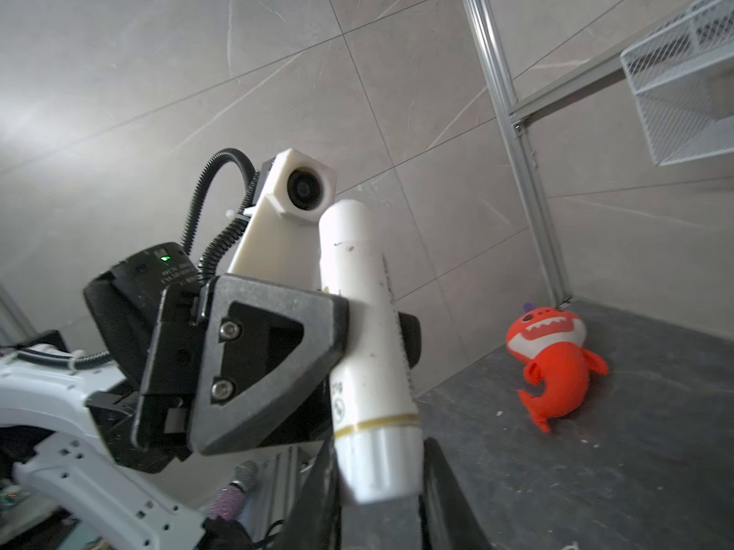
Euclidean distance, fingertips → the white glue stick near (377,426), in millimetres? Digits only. 20
